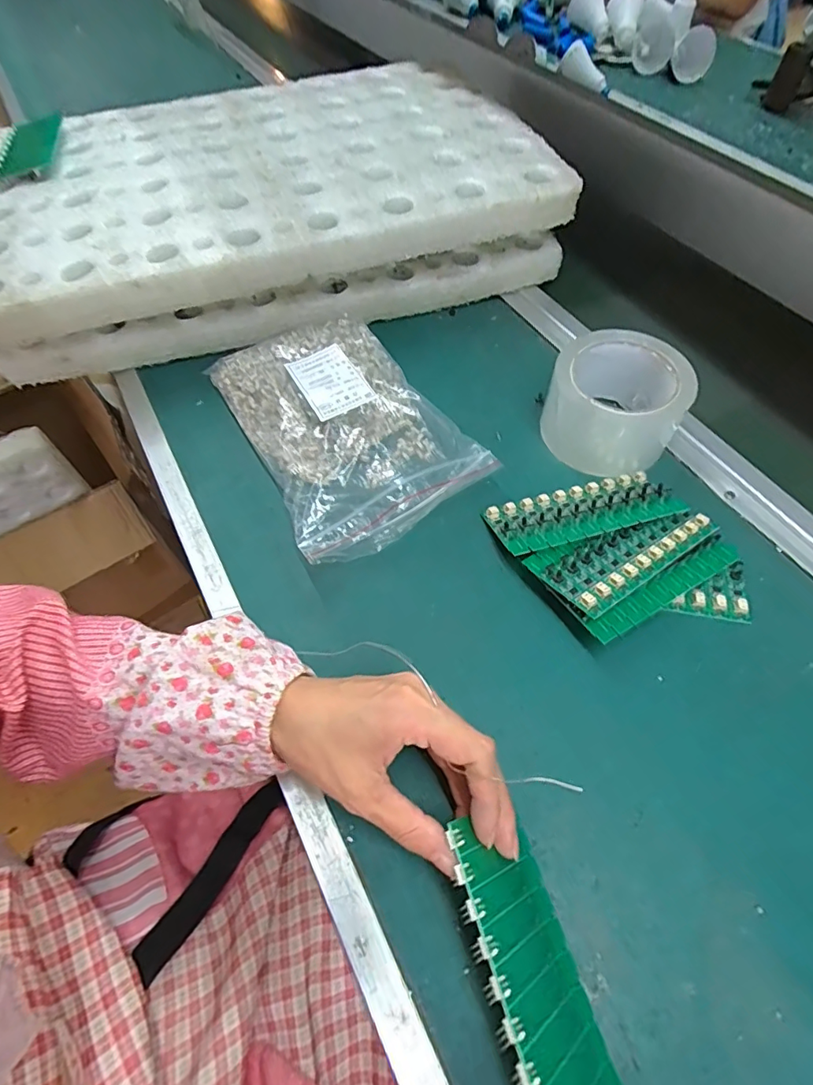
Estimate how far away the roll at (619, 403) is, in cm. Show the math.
Edge pixels: (543, 401), (694, 401)
Actual size ≈ 12.3 cm
Size in the image = 694 − 543 = 151 px
Focal length ≈ 510 px
Depth = focal length × actual size ÷ size in the image = 510 × 12.3 ÷ 151 = 41.5 cm
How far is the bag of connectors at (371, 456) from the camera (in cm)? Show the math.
Edge pixels: (289, 332), (398, 540)
Actual size ≈ 19.4 cm
Size in the image = √((398 − 289)² + (540 − 332)²) = 235 px
Depth = focal length × actual size ÷ size in the image = 510 × 19.4 ÷ 235 = 42.1 cm
